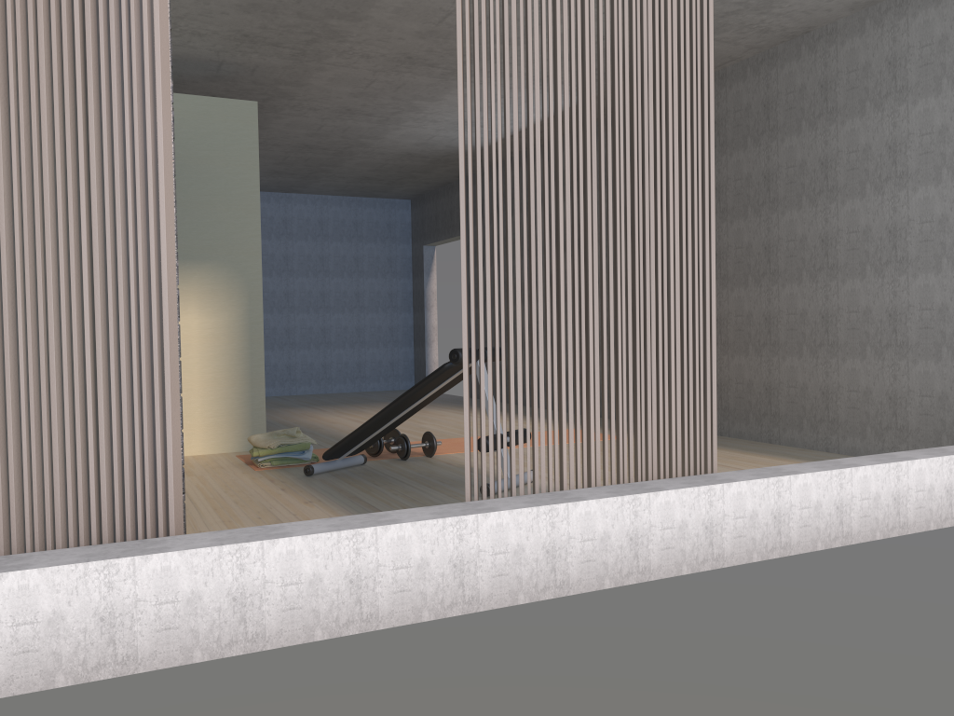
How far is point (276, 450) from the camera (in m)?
5.316
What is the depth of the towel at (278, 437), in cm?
538.2
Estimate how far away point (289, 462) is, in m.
5.380
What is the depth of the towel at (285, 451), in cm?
537.8
